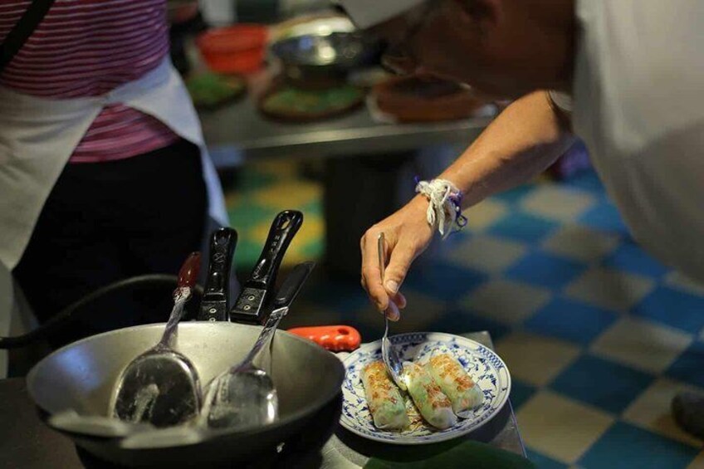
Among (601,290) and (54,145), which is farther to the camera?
(601,290)

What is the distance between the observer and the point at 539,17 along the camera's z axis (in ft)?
2.35

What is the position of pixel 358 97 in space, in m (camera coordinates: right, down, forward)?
(0.02, -0.36, 2.27)

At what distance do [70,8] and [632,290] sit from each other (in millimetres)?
1833

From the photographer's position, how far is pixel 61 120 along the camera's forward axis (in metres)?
1.46

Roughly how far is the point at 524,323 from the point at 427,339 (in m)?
1.38

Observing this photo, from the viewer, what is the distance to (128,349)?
0.92 meters

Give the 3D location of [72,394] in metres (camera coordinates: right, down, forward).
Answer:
(-0.28, 0.16, 0.86)

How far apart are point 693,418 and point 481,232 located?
1.17m

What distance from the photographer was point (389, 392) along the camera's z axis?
103 centimetres

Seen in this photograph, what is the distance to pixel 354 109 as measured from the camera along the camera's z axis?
2.24 m

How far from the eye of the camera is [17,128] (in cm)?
146

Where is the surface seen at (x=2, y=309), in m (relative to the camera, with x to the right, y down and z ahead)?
(-0.60, 0.13, 1.47)

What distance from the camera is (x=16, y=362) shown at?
1.95 m

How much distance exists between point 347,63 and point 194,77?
0.47 meters

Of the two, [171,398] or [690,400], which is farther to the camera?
[690,400]

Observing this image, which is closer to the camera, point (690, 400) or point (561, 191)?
point (690, 400)

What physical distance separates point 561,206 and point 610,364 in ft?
3.20

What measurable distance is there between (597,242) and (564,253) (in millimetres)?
136

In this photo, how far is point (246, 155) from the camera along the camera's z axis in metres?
2.14

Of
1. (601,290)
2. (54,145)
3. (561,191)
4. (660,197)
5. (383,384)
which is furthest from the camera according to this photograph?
(561,191)

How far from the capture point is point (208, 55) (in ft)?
8.47

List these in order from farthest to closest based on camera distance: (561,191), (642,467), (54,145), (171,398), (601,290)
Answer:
(561,191) → (601,290) → (642,467) → (54,145) → (171,398)
